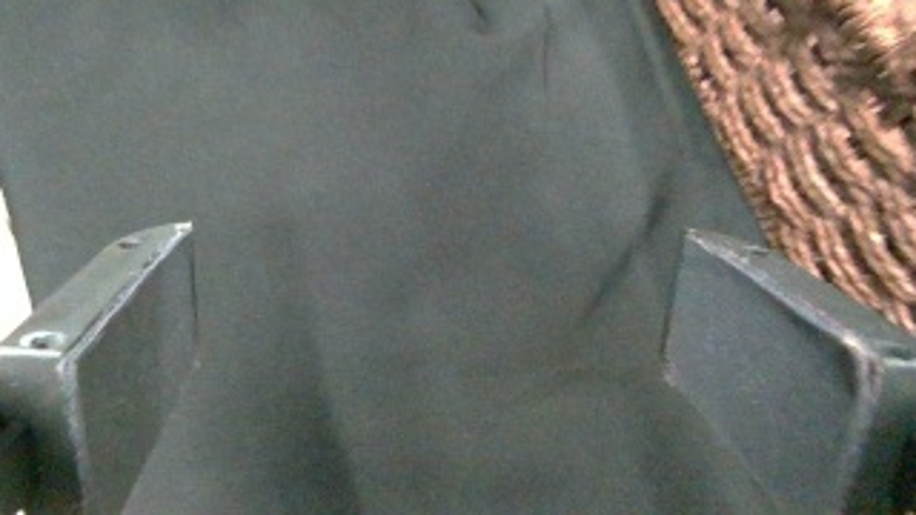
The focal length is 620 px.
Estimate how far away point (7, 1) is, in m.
0.189
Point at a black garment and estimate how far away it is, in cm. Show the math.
Position in the image: (336, 61)
Edge pixels: (12, 210), (748, 210)
Apparent size = 748 - 12 = 736 px
Real size ≈ 21.4 cm
Depth = focal length · real size / apparent size = 620 · 21.4 / 736 = 18.0 cm
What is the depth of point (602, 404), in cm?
16.0
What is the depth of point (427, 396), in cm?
15.7
